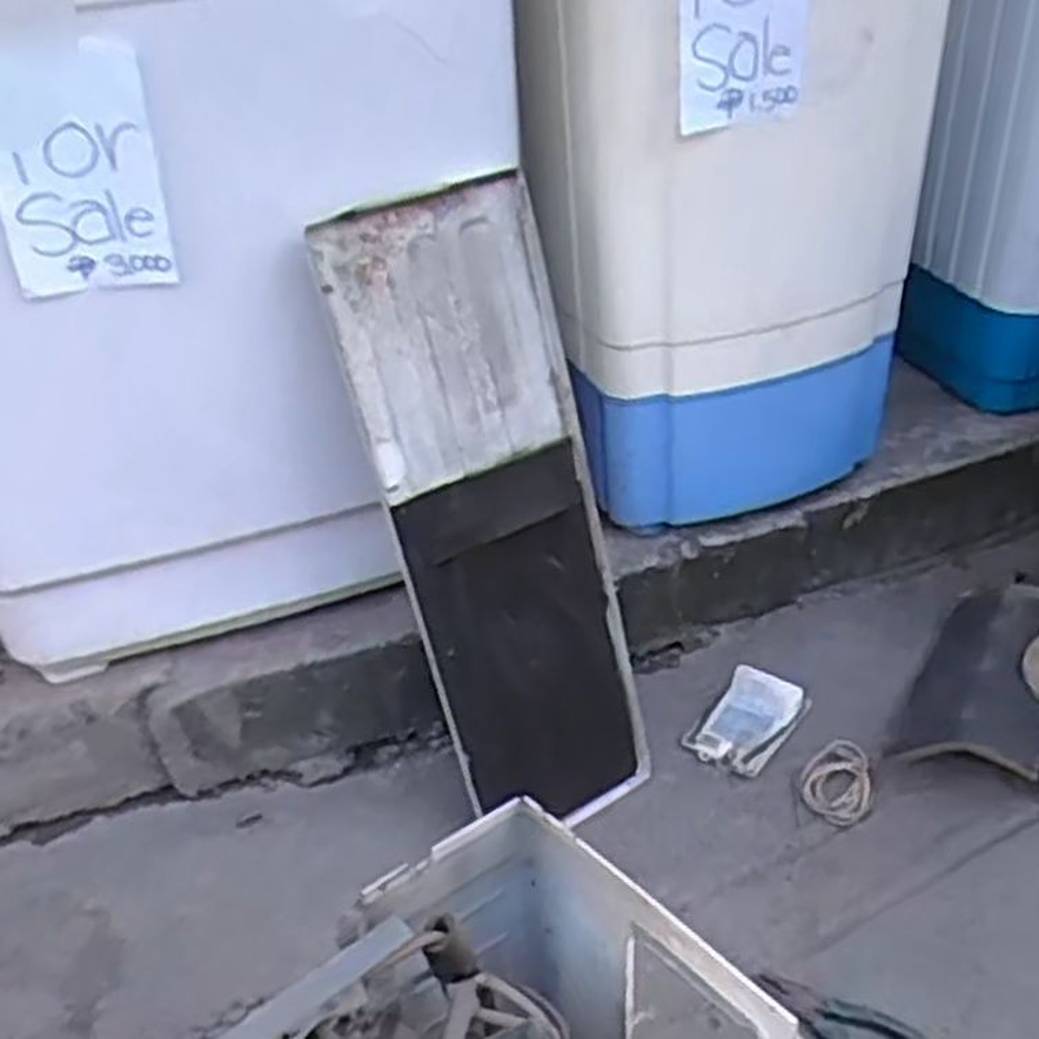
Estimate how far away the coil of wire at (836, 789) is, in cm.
128.4
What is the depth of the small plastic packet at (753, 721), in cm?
138.4
